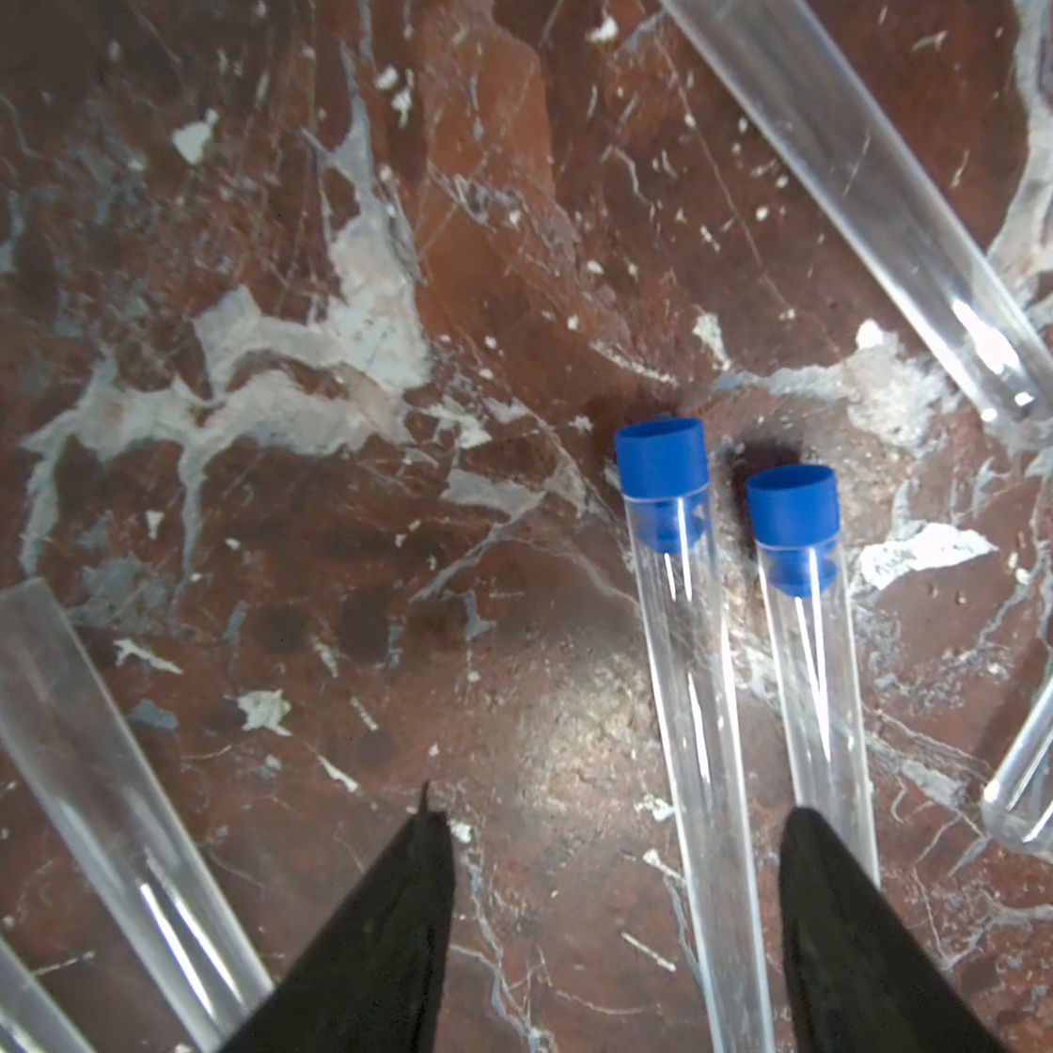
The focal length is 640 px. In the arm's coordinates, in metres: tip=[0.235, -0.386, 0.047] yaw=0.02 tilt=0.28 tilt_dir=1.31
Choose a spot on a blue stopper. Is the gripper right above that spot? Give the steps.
Blue stopper: pixel (795, 510)
Going straight down, the gripper lands at: (600, 715)
Offset right in the image ≈ 0.033 m
Offset up in the image ≈ 0.042 m
Image right, in the arm's axes = (cos(yaw), sin(yaw)) = (cos(0.02), sin(0.02)) = (1.000, 0.020)
Image up, in the arm's axes = (-sin(yaw), cos(yaw)) = (-0.020, 1.000)
Move = offset right · image right + offset up · image up = 0.033 · (1.000, 0.020) + 0.042 · (-0.020, 1.000) = (0.032, 0.043) m
New position = tip + move = (0.235, -0.386) + (0.032, 0.043) = (0.267, -0.343) m
Distance to move = √(0.032² + 0.043²) = 0.054 m
Lined up (within 0.02 m)? 0.054 ≥ 0.02, so no
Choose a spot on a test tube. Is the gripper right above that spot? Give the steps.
Test tube: pixel (663, 467)
Going straight down, the gripper lands at: (600, 715)
Offset right in the image ≈ 0.010 m
Offset up in the image ≈ 0.050 m
Image right, in the arm's axes = (cos(yaw), sin(yaw)) = (cos(0.02), sin(0.02)) = (1.000, 0.020)
Image up, in the arm's axes = (-sin(yaw), cos(yaw)) = (-0.020, 1.000)
Move = offset right · image right + offset up · image up = 0.010 · (1.000, 0.020) + 0.050 · (-0.020, 1.000) = (0.009, 0.050) m
New position = tip + move = (0.235, -0.386) + (0.009, 0.050) = (0.244, -0.336) m
Distance to move = √(0.009² + 0.050²) = 0.051 m
Lined up (within 0.02 m)? 0.051 ≥ 0.02, so no
